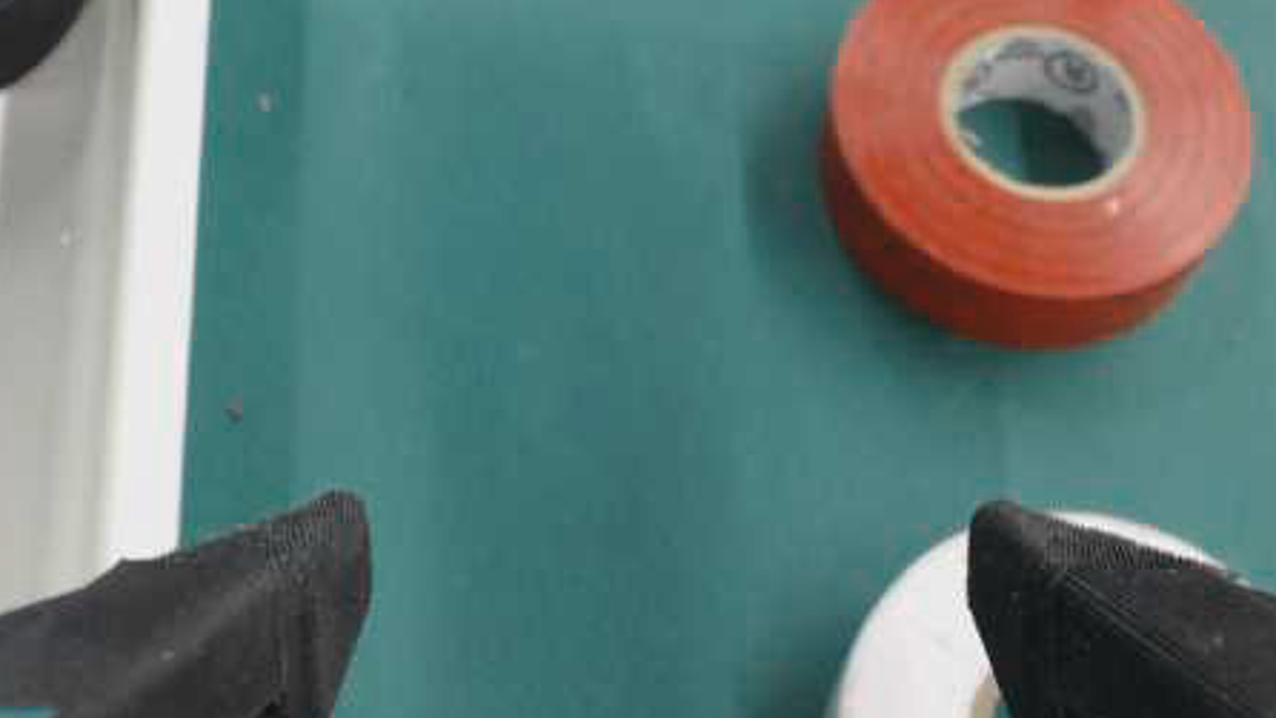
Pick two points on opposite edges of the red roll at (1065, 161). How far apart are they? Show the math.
True size ≈ 7.2 cm
Endpoints: (842, 50), (1218, 238)
Size in the image = √((1218 - 842)² + (238 - 50)²) = 420 px
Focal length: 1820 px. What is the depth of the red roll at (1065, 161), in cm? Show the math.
Distance = focal length × true size / size in the image = 1820 × 7.2 / 420 = 31.2 cm
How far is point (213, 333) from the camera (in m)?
0.309
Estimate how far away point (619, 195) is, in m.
0.328
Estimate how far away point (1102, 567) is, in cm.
13.5
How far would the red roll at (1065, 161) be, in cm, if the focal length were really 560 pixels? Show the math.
Distance = focal length × true size / size in the image = 560 × 7.2 / 420 = 9.6 cm
